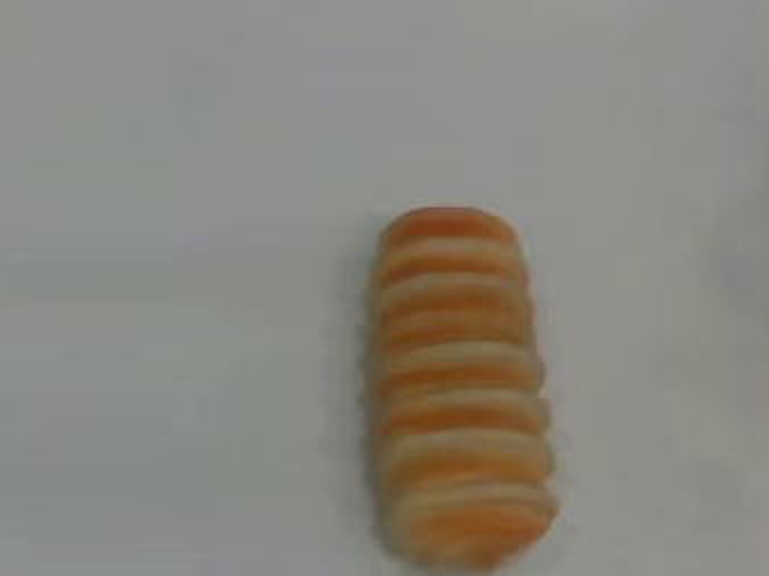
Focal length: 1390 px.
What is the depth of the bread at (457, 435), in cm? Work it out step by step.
True size ≈ 14.4 cm
Edge pixels: (448, 209), (464, 575)
Size in pixels = √((464 − 448)² + (575 − 209)²) = 366 px
Distance from the camera = focal length × true size / size in pixels = 1390 × 14.4 / 366 = 54.7 cm
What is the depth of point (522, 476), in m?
0.49
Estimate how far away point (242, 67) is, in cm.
61.9
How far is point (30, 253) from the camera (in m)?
0.57
